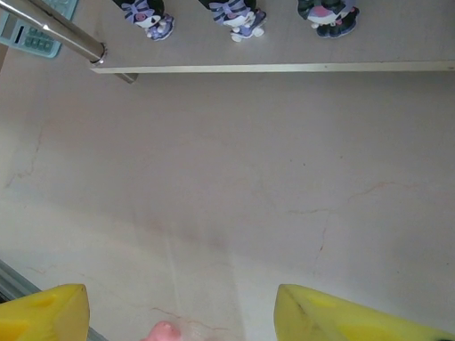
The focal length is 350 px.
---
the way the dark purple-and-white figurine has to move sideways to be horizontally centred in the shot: right.
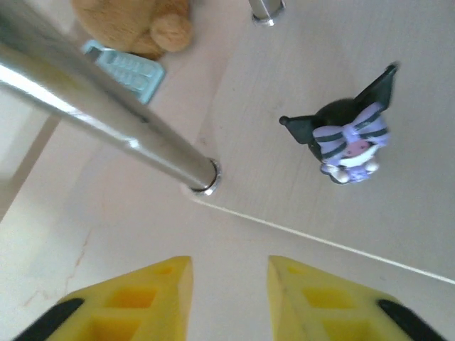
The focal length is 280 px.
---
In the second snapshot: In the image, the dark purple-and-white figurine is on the right.
